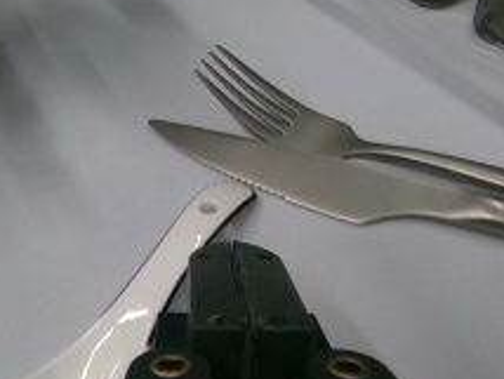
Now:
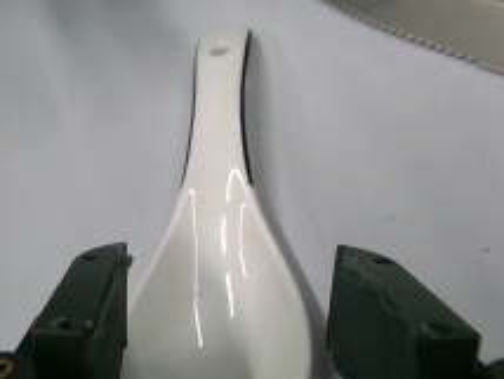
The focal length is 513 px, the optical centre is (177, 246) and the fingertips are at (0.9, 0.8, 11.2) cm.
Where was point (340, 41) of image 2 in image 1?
[186, 180]
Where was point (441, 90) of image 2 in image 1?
[261, 221]
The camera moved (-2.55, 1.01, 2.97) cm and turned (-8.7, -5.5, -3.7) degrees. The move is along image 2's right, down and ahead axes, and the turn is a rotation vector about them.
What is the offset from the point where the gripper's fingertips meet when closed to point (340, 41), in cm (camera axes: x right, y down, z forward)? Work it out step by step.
In image 1: (186, 180)
Lens distortion: small
Corrected for the turn = (186, 180) rotated by (8.7, 5.5, 3.7) degrees = (244, 100)
Parallax in x = 244 - 340 = -96 px
Pixels from centre = 244 - 177 = 67 px
Depth = (focal length · move right - pixels from centre · move ahead) / parallax = (513 · (-2.55) - 67 · 2.97) / (-96) = (-1308.15 - 198.99) / (-96) = -1507.14 / (-96) = 15.7 cm
Right of the camera = (x - centre x) · depth / focal length = (340 - 177) · 15.7 / 513 = 5.0 cm
Down from the camera = (y - centre y) · depth / focal length = (41 - 246) · 15.7 / 513 = -6.3 cm
Offset = (right, down, depth) - fingertips = (5.0, -6.3, 15.7) - (0.9, 0.8, 11.2) = (4.1, -7.1, 4.5) cm
Would closing now pinch that exact spot? no
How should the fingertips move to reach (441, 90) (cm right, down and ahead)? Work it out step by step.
In image 1: (261, 221)
Lens distortion: small
Corrected for the turn = (261, 221) rotated by (8.7, 5.5, 3.7) degrees = (319, 148)
Parallax in x = 319 - 441 = -122 px
Pixels from centre = 319 - 177 = 142 px
Depth = (focal length · move right - pixels from centre · move ahead) / parallax = (513 · (-2.55) - 142 · 2.97) / (-122) = (-1308.15 - 421.74) / (-122) = -1729.89 / (-122) = 14.2 cm
Right of the camera = (x - centre x) · depth / focal length = (441 - 177) · 14.2 / 513 = 7.3 cm
Down from the camera = (y - centre y) · depth / focal length = (90 - 246) · 14.2 / 513 = -4.3 cm
Offset = (right, down, depth) - fingertips = (7.3, -4.3, 14.2) - (0.9, 0.8, 11.2) = (6.4, -5.1, 3.0) cm
Would closing now pinch that exact spot? no
